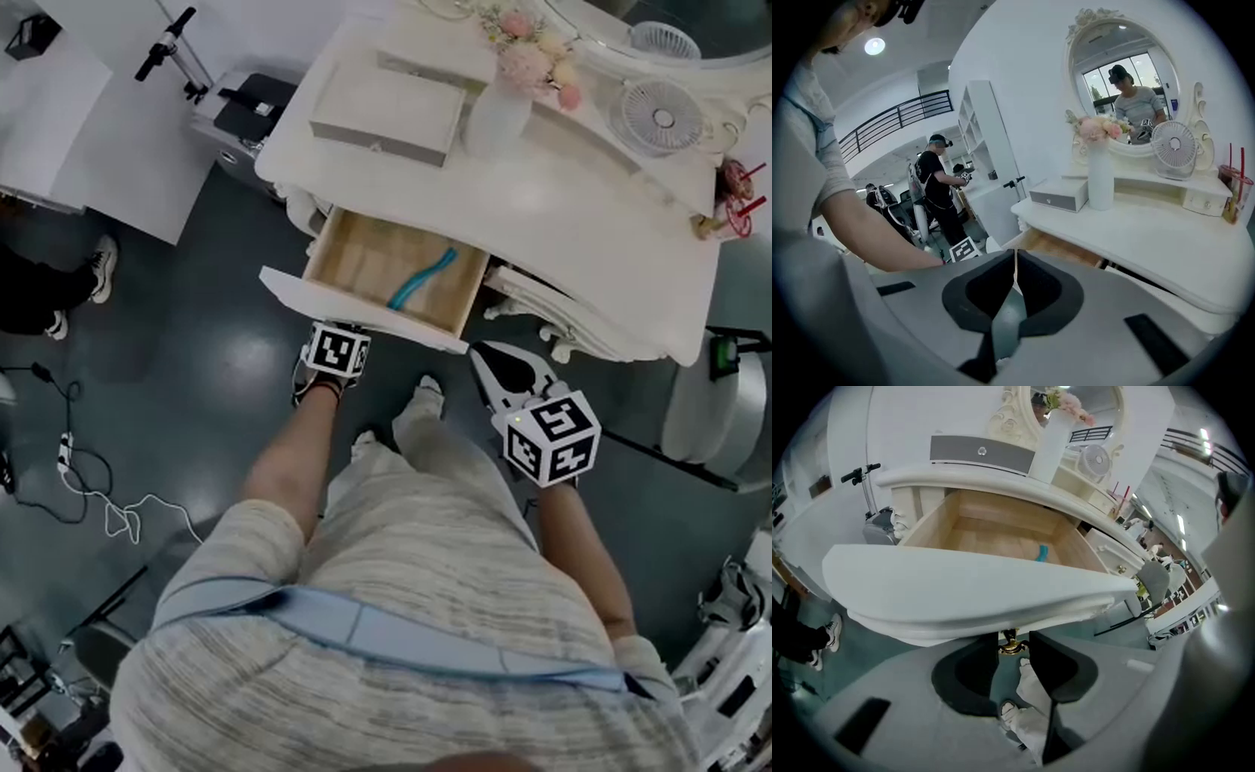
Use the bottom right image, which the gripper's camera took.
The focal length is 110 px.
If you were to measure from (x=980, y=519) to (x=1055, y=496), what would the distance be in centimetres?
19.7

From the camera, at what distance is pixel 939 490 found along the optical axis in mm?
181

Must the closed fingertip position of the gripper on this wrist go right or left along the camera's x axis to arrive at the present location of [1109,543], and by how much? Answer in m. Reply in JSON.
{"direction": "right", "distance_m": 0.255}

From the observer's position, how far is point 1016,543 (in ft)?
0.898

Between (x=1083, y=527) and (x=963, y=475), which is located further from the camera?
(x=1083, y=527)

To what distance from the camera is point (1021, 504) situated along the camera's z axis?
0.871 ft

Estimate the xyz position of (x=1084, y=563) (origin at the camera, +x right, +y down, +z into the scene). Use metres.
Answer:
(0.155, -0.028, 0.223)

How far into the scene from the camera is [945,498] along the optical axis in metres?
0.174

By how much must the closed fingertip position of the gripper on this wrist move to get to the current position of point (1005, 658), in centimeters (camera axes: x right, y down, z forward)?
(-5.6, 45.6, 50.7)

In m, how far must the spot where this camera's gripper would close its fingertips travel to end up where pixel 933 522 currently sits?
0.197

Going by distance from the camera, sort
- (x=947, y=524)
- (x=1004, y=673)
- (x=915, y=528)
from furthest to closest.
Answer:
(x=1004, y=673) > (x=947, y=524) > (x=915, y=528)

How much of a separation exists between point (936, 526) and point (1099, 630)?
1.445 meters

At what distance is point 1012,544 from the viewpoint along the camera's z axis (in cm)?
26.6

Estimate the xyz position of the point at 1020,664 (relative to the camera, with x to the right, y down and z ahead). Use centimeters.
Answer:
(4.6, 55.2, 60.8)

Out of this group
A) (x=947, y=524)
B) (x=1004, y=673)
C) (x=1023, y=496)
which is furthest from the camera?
(x=1004, y=673)

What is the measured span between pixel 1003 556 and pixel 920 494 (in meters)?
0.240

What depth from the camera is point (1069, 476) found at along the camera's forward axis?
359 millimetres

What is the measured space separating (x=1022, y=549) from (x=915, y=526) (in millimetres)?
212

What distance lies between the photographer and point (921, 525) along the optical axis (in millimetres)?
119

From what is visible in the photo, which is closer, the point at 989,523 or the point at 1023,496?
the point at 1023,496

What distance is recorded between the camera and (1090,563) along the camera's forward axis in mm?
209

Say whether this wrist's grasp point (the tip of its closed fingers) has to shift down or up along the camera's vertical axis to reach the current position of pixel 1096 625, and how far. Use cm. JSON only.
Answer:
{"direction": "down", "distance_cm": 46.3}

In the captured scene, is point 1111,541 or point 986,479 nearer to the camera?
point 986,479

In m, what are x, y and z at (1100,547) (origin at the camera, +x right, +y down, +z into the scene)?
(0.235, -0.080, 0.258)

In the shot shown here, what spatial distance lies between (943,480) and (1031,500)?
0.158m

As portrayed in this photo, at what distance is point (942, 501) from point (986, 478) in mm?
90

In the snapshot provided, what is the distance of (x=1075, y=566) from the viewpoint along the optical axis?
9.66 inches
